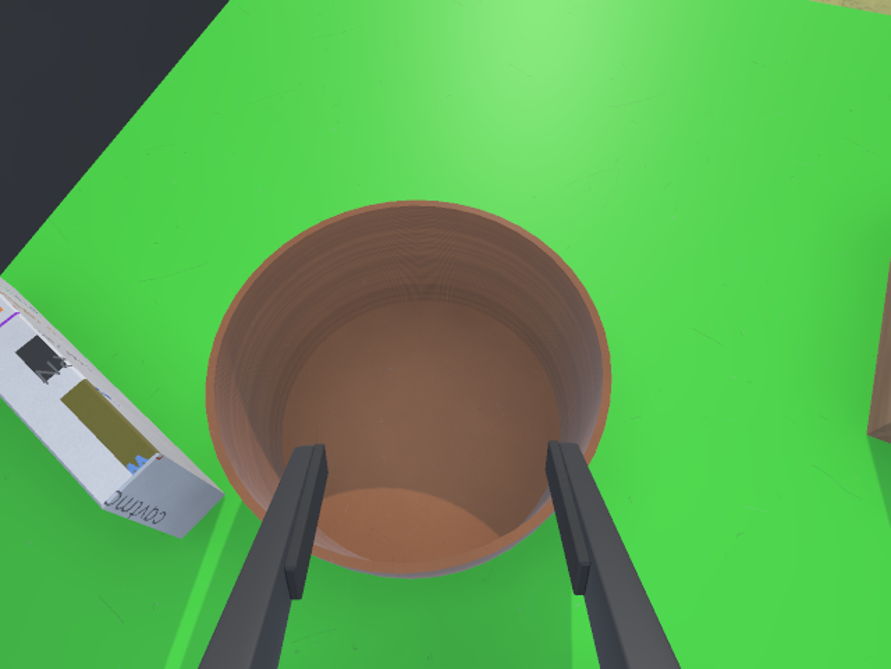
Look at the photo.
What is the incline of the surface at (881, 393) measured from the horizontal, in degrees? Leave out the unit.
90
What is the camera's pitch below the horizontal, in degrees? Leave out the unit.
62
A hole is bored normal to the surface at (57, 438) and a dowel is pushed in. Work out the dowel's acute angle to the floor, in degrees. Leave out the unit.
90
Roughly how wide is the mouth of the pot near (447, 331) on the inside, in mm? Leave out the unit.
120
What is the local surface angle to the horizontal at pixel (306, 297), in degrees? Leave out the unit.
85
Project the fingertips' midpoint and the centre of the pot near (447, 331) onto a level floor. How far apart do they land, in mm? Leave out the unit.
42
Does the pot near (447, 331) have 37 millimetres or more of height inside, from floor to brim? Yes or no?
Yes.
